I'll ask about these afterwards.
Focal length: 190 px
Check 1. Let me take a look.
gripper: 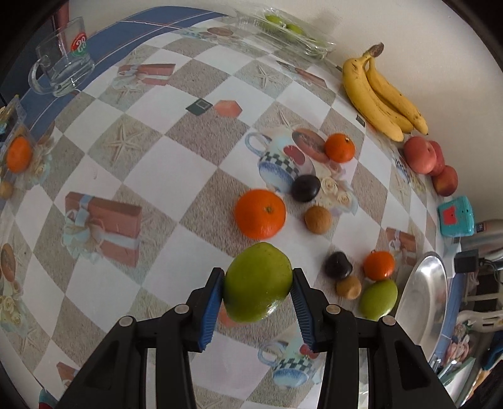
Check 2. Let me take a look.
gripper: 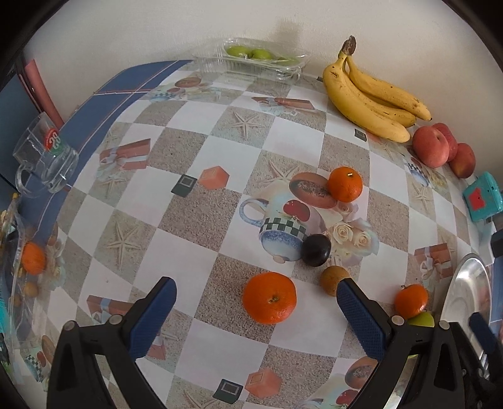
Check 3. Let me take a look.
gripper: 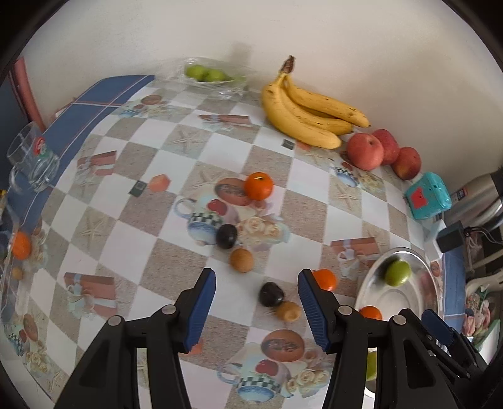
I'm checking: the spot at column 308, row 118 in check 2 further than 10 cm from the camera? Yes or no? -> yes
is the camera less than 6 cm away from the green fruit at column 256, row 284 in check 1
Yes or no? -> no
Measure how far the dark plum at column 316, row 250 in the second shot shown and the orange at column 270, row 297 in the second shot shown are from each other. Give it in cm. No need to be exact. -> 5 cm
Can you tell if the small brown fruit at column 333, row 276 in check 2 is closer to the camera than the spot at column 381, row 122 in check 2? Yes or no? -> yes
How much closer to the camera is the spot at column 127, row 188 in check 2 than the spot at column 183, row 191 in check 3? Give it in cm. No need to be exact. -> 5 cm
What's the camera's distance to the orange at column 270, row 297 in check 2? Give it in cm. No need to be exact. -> 12 cm
